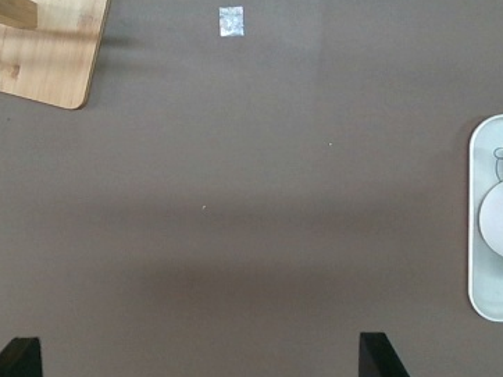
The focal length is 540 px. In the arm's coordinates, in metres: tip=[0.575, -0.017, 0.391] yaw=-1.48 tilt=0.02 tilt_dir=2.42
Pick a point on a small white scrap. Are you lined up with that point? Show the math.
Small white scrap: pixel (228, 15)
Going straight down, the gripper lands at: (233, 165)
Offset right in the picture ≈ -0.001 m
Offset up in the picture ≈ 0.153 m
Picture right, in the arm's axes = (cos(yaw), sin(yaw)) = (cos(-1.48), sin(-1.48)) = (0.091, -0.996)
Picture up, in the arm's axes = (-sin(yaw), cos(yaw)) = (0.996, 0.091)
Move = offset right × picture right + offset up × picture up = -0.001 × (0.091, -0.996) + 0.153 × (0.996, 0.091) = (0.152, 0.015) m
Goal = tip + move = (0.575, -0.017) + (0.152, 0.015) = (0.727, -0.002) m
Distance to move = √(0.152² + 0.015²) = 0.153 m
Lined up (within 0.02 m)? 0.153 ≥ 0.02, so no
